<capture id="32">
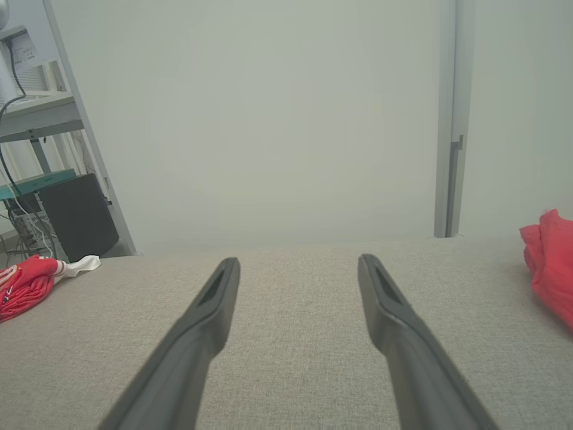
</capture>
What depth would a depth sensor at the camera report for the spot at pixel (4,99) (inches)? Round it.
39 inches
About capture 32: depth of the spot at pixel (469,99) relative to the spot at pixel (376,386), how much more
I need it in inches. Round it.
17 inches
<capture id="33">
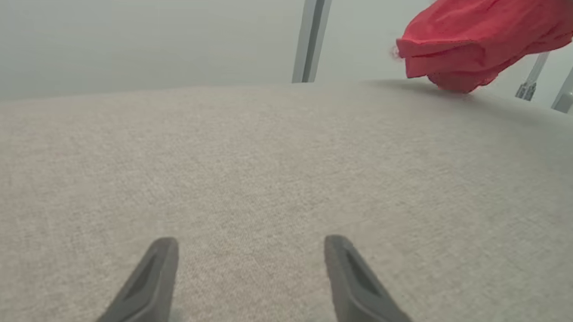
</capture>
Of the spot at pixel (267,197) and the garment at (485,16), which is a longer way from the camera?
the garment at (485,16)
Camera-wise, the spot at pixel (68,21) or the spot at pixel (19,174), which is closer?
the spot at pixel (19,174)
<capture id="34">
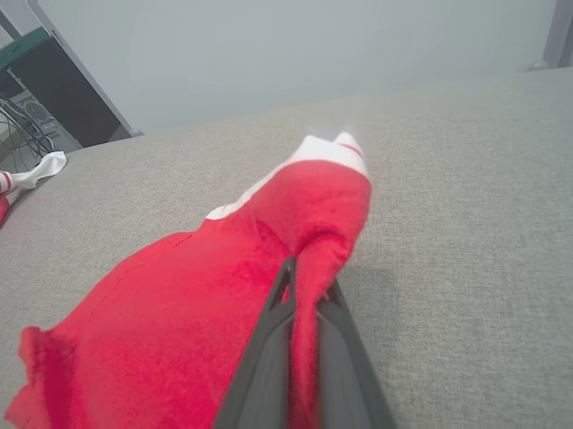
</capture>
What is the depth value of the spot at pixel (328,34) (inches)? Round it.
22 inches
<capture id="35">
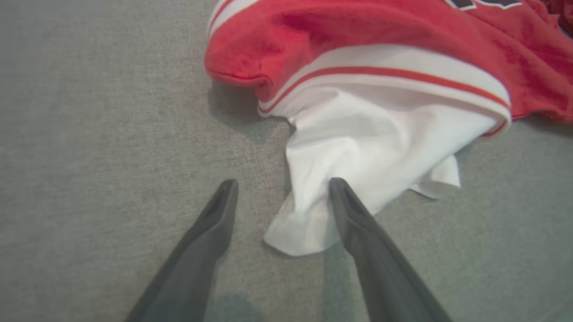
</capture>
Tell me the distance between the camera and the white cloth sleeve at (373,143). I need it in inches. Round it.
4 inches
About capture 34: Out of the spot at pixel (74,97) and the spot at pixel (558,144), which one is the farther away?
the spot at pixel (74,97)
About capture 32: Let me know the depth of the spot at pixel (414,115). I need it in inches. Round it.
28 inches
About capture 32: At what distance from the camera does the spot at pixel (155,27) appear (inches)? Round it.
30 inches
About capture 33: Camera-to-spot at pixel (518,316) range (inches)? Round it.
5 inches
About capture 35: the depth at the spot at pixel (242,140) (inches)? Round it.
4 inches
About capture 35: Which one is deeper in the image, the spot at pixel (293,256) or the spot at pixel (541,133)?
the spot at pixel (541,133)
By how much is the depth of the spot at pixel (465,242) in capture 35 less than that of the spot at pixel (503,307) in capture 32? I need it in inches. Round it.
7 inches
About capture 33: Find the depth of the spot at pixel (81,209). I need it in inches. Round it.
6 inches
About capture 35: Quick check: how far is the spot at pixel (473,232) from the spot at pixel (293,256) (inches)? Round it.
4 inches
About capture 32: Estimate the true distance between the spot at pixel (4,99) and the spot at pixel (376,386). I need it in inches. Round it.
53 inches
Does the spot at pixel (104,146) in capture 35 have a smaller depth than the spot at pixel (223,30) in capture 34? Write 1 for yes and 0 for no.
1
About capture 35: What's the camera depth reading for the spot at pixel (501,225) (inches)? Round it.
5 inches
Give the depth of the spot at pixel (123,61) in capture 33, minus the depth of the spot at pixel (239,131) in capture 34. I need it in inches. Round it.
9 inches
